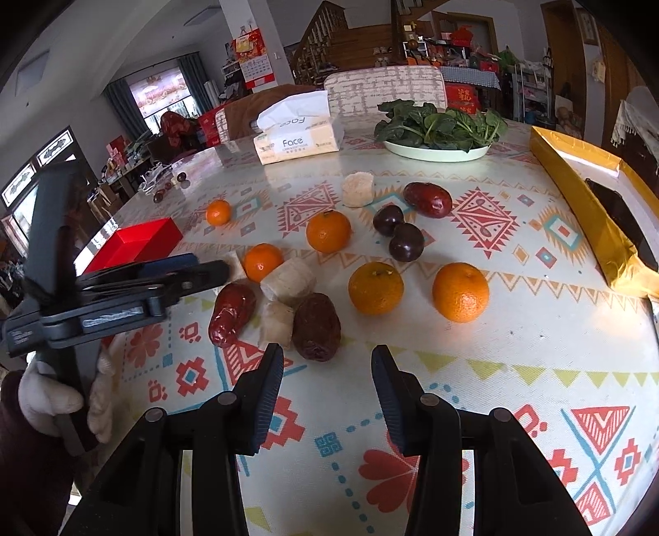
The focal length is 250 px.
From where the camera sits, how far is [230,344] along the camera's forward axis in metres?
0.163

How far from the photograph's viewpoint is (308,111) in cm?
34.6

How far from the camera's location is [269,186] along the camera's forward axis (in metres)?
0.336

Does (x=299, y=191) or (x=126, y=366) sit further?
(x=299, y=191)

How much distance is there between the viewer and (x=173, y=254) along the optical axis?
28.9 centimetres

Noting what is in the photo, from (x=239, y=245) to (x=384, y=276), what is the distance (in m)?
0.171

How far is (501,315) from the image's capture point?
13.4 cm

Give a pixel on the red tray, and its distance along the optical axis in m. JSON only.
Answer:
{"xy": [136, 243], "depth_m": 0.357}

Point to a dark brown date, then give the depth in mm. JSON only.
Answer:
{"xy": [316, 326], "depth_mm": 137}

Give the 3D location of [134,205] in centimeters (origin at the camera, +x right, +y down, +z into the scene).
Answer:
(-60.7, -25.2, 60.7)

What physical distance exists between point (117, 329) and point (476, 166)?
383 mm

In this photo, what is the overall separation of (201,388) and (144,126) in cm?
633.8

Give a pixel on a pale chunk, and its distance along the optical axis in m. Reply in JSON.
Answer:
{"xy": [275, 324], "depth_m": 0.138}

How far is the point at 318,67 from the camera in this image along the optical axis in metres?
2.619

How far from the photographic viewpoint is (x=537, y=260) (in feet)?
0.490

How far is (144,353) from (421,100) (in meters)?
0.929

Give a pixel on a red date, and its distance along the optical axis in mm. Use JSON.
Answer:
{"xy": [231, 313], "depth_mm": 161}

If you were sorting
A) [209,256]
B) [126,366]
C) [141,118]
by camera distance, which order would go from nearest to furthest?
[126,366]
[209,256]
[141,118]

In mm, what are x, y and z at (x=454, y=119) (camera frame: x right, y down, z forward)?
(159, -203, 232)

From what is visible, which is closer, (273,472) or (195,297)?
(273,472)

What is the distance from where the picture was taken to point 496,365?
0.380ft
